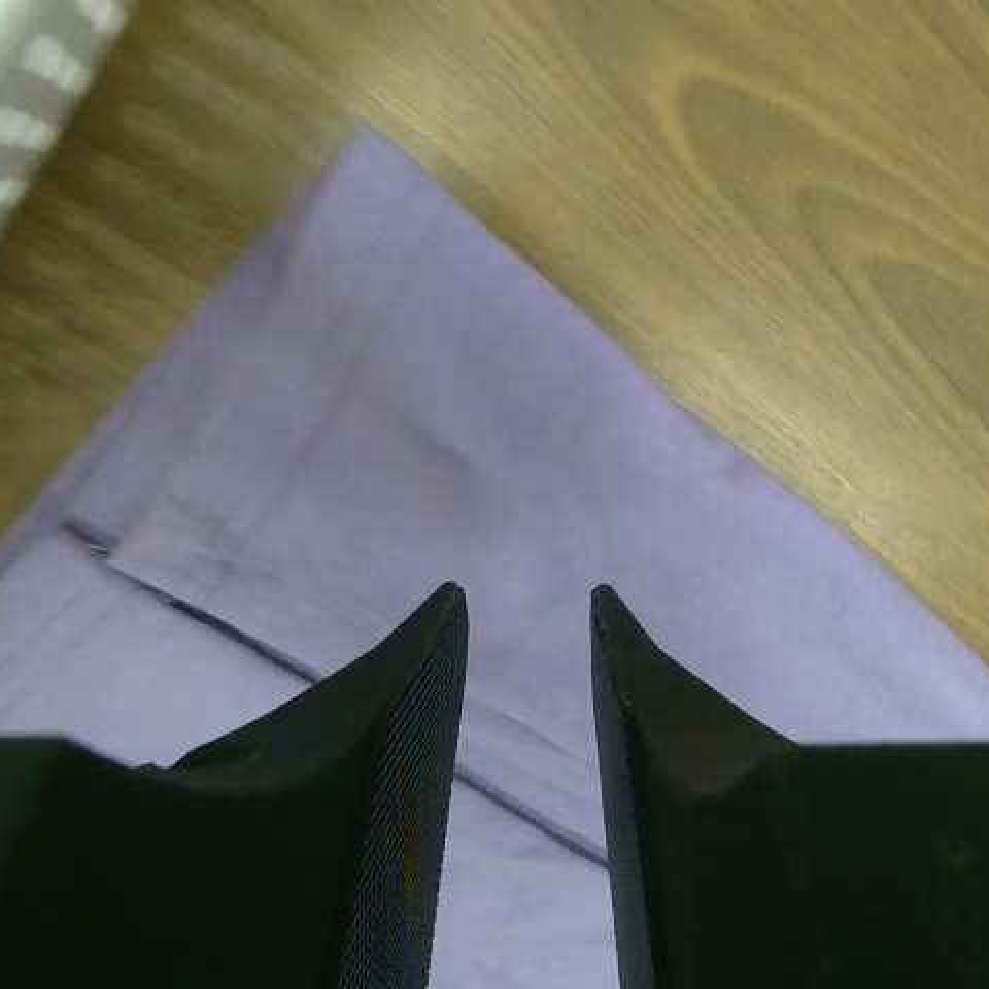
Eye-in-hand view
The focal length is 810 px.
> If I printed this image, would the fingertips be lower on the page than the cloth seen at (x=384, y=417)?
Yes.
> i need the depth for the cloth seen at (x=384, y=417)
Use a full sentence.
By my estimate, the cloth seen at (x=384, y=417) is 17.6 cm from the camera.
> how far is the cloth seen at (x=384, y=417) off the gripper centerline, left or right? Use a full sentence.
The side offset from the fingertips to the cloth seen at (x=384, y=417) works out to 3.1 cm left.
